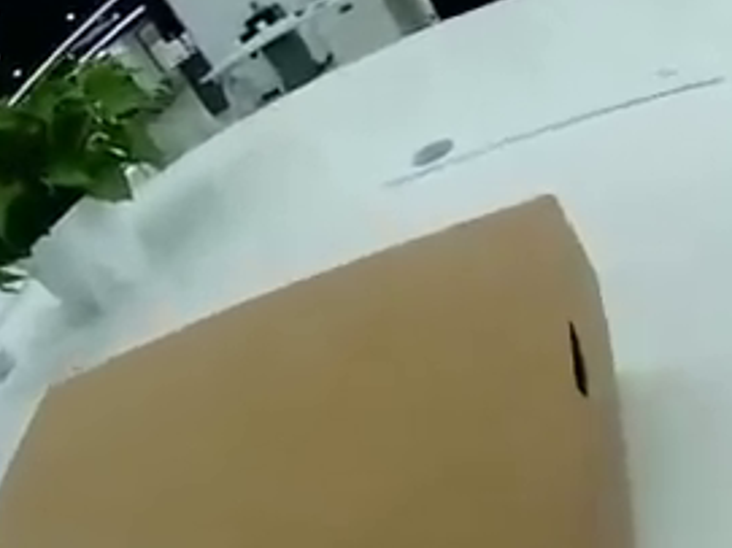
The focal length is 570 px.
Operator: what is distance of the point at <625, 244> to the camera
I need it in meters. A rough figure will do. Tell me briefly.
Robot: In camera coordinates, the point at <625, 244> has a depth of 0.28 meters.
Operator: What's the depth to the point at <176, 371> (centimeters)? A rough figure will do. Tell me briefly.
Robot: The z-distance from the camera to the point at <176, 371> is 20 centimeters.
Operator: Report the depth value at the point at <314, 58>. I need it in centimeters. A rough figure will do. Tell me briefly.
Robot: Looking through the camera, the point at <314, 58> is about 505 centimeters away.
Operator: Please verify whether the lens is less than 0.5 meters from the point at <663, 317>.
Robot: Yes.
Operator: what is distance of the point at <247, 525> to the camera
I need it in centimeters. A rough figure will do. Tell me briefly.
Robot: The point at <247, 525> is at a depth of 13 centimeters.
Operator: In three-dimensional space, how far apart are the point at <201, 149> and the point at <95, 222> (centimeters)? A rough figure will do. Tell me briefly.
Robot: Measured point to point, the point at <201, 149> and the point at <95, 222> are 55 centimeters apart.
